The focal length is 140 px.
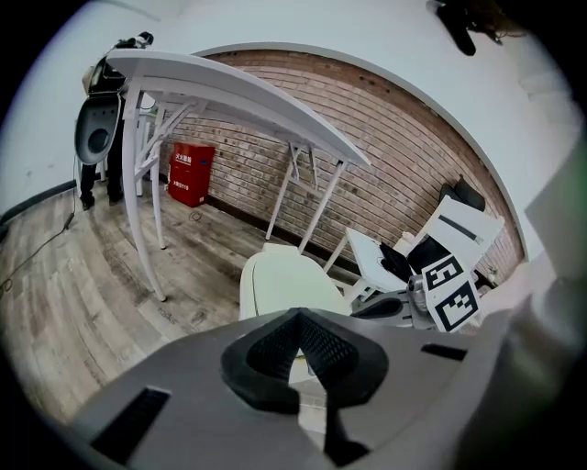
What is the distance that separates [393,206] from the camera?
865 millimetres

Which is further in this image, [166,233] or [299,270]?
[166,233]

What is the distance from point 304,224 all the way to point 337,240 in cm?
28.6

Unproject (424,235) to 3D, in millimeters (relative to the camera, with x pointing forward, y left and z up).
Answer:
(595, -708, 3)

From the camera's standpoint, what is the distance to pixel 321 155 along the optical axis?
2.805 ft

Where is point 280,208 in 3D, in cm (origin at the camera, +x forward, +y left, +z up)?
(108.7, 11.8, 21.8)

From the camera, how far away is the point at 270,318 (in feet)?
0.278

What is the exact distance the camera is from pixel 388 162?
0.762 m

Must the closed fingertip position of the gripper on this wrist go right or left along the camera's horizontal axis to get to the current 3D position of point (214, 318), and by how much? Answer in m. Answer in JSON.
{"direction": "left", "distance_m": 0.349}

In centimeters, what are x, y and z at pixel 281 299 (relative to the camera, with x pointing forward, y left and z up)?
(25.5, 2.7, -12.5)

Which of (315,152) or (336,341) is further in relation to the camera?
(315,152)

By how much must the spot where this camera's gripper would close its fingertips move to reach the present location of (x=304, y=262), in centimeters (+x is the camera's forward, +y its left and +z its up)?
(26.8, -2.0, -1.9)

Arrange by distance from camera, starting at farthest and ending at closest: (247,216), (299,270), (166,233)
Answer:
(247,216)
(166,233)
(299,270)

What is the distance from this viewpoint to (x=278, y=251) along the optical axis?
0.375 metres

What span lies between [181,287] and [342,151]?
3.035 ft

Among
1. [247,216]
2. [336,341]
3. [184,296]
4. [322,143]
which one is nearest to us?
[336,341]

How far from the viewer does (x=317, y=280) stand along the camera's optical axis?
1.100 feet

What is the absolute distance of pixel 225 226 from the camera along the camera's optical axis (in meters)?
1.033

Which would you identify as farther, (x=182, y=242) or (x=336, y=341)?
(x=182, y=242)

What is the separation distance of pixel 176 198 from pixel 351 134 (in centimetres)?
155.7

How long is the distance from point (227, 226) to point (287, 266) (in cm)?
89.2

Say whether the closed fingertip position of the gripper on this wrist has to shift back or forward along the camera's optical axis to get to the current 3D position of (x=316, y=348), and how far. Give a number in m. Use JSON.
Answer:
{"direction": "back", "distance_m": 0.035}

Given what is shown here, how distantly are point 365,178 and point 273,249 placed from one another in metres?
0.835

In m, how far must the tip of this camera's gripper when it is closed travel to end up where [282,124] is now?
0.429

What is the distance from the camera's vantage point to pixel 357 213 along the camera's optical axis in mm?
958

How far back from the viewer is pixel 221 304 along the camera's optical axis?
54.8cm

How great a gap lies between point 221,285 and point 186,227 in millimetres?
558
